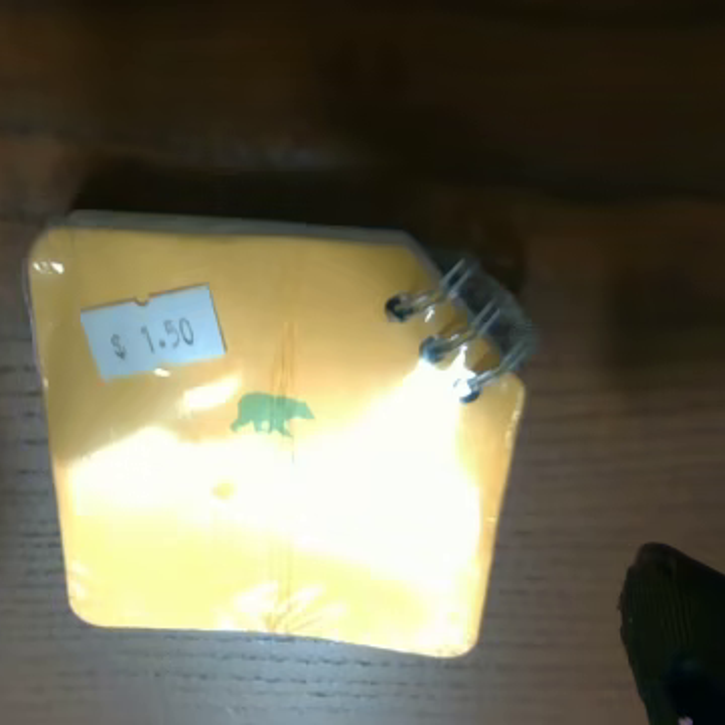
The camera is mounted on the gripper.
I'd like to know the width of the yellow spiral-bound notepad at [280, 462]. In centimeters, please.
Around 7.7 centimeters.
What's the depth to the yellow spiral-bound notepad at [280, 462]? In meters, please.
Around 0.109 meters.
